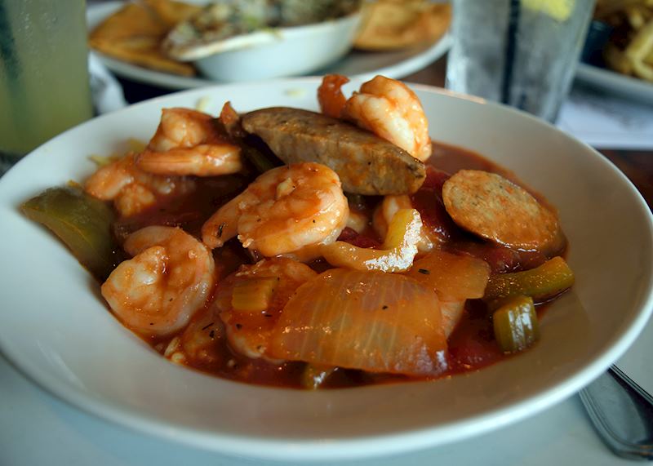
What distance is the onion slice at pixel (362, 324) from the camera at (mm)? 270 mm.
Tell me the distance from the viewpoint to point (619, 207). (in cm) 31.9 cm.
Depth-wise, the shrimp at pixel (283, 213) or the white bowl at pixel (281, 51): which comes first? The shrimp.
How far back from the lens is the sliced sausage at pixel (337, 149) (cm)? 31.6 cm.
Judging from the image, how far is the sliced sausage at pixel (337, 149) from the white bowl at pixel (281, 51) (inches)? 8.6 in.
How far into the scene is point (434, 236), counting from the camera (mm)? 315 mm.
